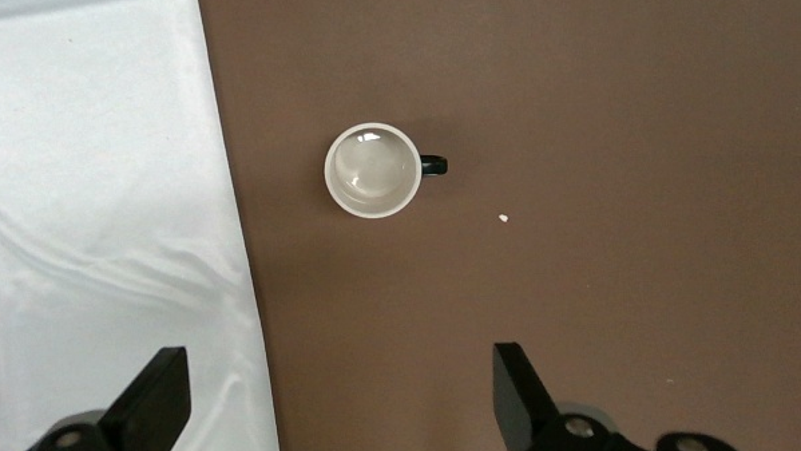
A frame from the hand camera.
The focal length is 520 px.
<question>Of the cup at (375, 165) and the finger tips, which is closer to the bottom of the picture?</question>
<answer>The finger tips are closer to the bottom edge than the cup at (375, 165).</answer>
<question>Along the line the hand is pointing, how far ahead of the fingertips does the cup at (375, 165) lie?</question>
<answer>43 centimeters more.</answer>
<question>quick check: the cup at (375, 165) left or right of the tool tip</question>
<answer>The cup at (375, 165)? right.</answer>
